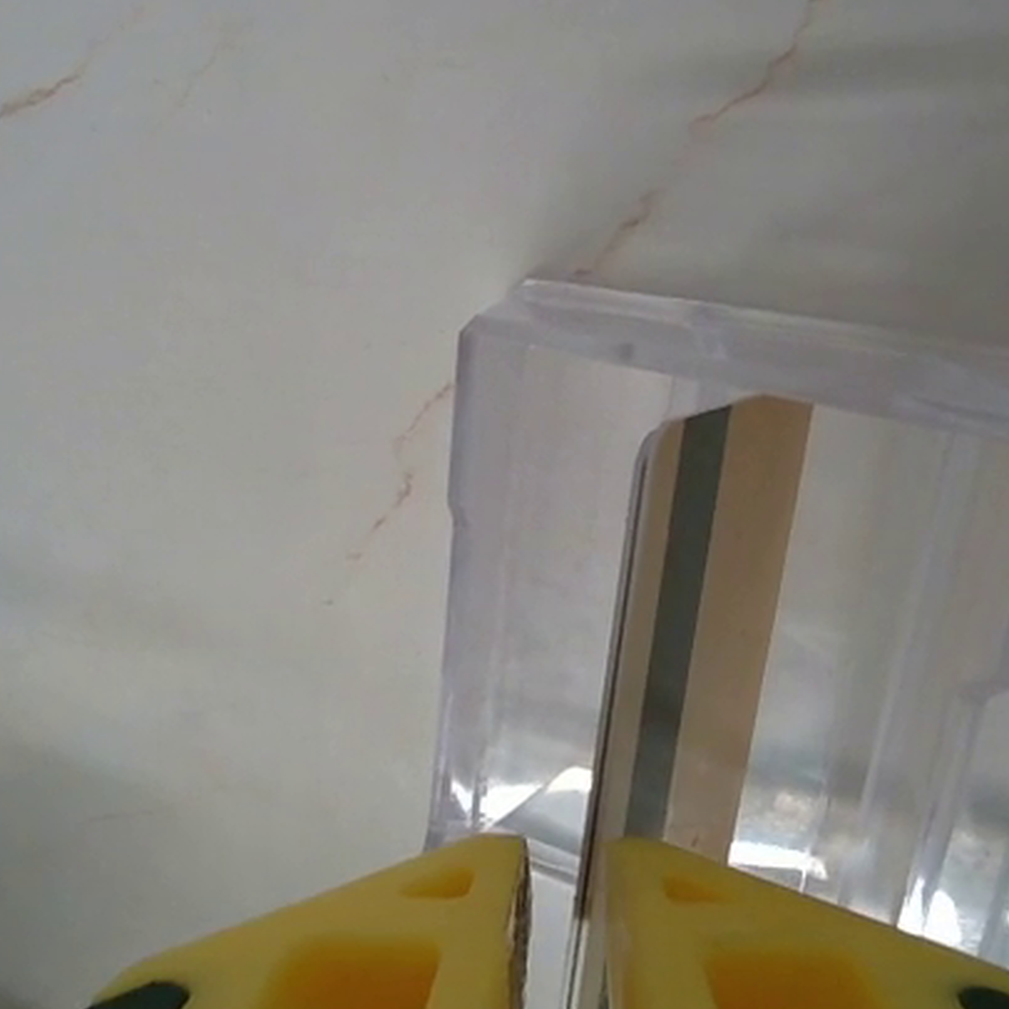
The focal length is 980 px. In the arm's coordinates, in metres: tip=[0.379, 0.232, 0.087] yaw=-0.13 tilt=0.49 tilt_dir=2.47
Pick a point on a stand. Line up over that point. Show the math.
Stand: pixel (958, 555)
Going straight down, the gripper lands at: (740, 664)
Error right in the image: about 0.030 m
Error up in the image: about 0.019 m
Image right, in the arm's axes = (cos(yaw), sin(yaw)) = (cos(-0.13), sin(-0.13)) = (0.992, -0.130)
Image up, in the arm's axes = (-sin(yaw), cos(yaw)) = (0.130, 0.992)
Move = error right * image right + error up * image up = 0.030 * (0.992, -0.130) + 0.019 * (0.130, 0.992) = (0.032, 0.015) m
New position = tip + move = (0.379, 0.232) + (0.032, 0.015) = (0.411, 0.247) m
Distance to move = sqrt(0.032^2 + 0.015^2) = 0.035 m
Lined up to begin with (within 0.02 m)? 0.035 >= 0.02, so no
